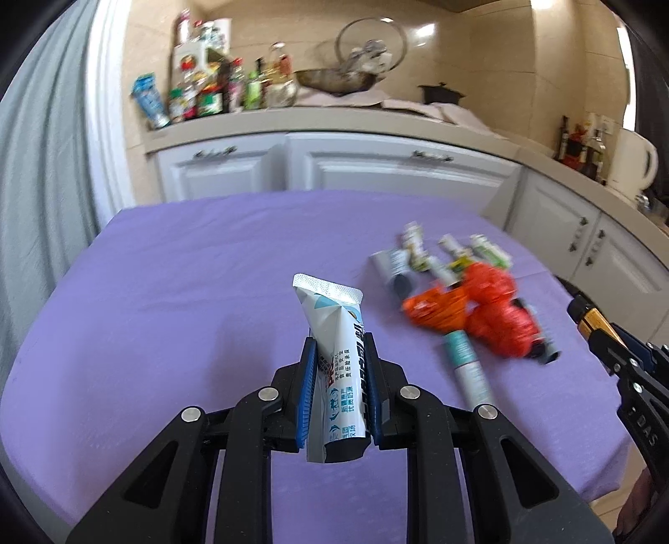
**Question:** With the gripper opened to 7 centimetres, will the orange plastic bag at pixel (x=437, y=309) fit between the fingers?
**Answer:** yes

**Question:** The white squeeze tube at pixel (x=330, y=306) and the orange plastic bag at pixel (x=437, y=309): which of them is farther from the lens?
**Answer:** the orange plastic bag

**Question:** Depth to the purple cloth, please. No need to be exact. Don't use digits.
**Answer:** twenty-two centimetres

